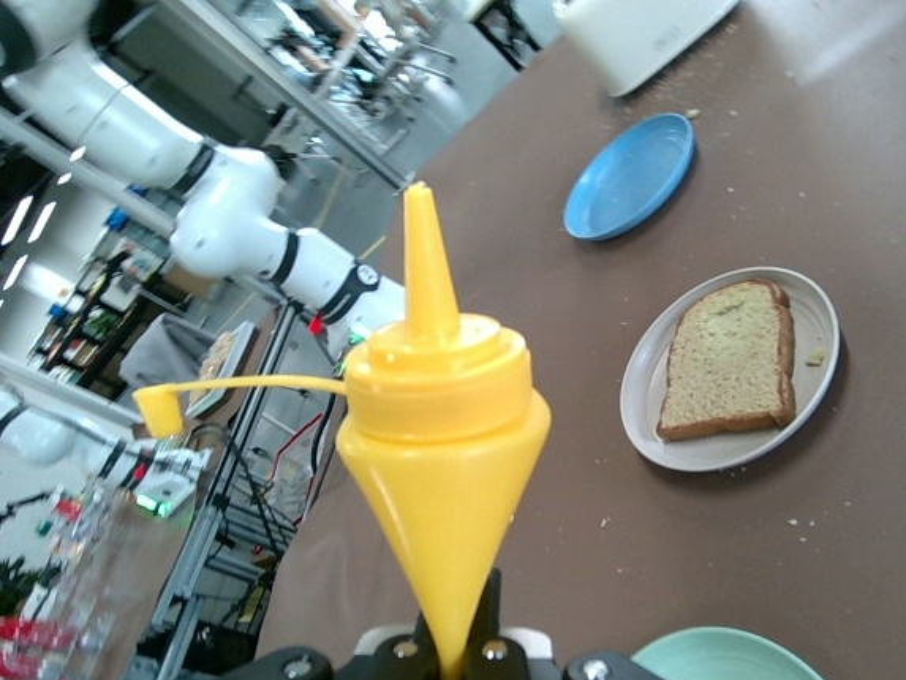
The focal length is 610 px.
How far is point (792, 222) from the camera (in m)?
0.57
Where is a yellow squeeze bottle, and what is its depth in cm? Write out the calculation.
Pixel: (445, 430)
Endpoints: (338, 444), (521, 494)
Apparent span = sqrt((521 - 338)^2 + (494 - 444)^2) = 190 px
Real span ≈ 3.6 cm
Distance from the camera = focal length * real span / apparent span = 610 * 3.6 / 190 = 11.6 cm
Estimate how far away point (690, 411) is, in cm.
51.6
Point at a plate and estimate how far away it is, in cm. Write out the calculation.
Pixel: (816, 328)
Endpoints: (629, 438), (831, 304)
Apparent span = sqrt((831 - 629)^2 + (438 - 304)^2) = 242 px
Real span ≈ 19.4 cm
Distance from the camera = focal length * real span / apparent span = 610 * 19.4 / 242 = 48.9 cm
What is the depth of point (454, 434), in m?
0.11
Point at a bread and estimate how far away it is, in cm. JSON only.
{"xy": [732, 347], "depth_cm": 51.8}
